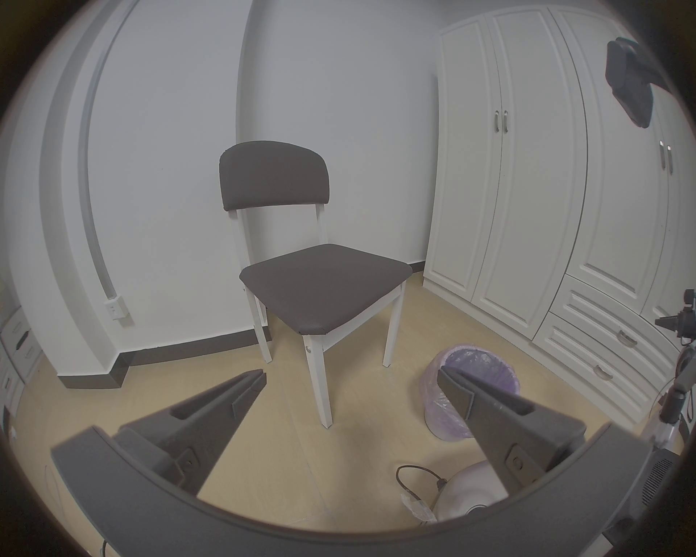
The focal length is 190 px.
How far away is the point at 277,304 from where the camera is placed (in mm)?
347

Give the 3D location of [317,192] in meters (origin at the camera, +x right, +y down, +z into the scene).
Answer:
(-0.106, -0.314, 0.630)

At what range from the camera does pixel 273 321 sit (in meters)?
0.96

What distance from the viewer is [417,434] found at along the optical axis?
1.502 feet

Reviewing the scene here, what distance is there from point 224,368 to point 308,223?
81.3 centimetres

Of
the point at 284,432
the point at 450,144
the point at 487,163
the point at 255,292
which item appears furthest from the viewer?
the point at 450,144

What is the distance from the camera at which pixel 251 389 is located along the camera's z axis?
7.7 centimetres

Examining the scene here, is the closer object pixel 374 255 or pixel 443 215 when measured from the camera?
pixel 374 255

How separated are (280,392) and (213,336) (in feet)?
1.30

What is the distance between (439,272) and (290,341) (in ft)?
3.21

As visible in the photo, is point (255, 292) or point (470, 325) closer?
point (255, 292)

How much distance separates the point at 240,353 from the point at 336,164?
1051mm

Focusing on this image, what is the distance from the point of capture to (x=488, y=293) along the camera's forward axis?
85.3 cm

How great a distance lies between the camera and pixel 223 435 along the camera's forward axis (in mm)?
53

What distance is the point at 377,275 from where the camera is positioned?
46.3 centimetres

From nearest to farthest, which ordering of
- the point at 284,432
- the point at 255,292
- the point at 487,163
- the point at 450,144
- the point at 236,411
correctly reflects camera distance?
the point at 236,411, the point at 255,292, the point at 284,432, the point at 487,163, the point at 450,144

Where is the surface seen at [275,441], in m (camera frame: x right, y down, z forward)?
(-0.215, 0.486, 0.436)

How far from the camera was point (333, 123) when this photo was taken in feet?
2.64

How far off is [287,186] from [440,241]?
946 millimetres

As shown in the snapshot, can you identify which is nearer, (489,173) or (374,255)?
(374,255)

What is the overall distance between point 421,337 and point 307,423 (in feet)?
2.07

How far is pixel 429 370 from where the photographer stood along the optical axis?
1.442ft

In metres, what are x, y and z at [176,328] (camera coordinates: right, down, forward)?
(-0.723, 0.206, 0.612)
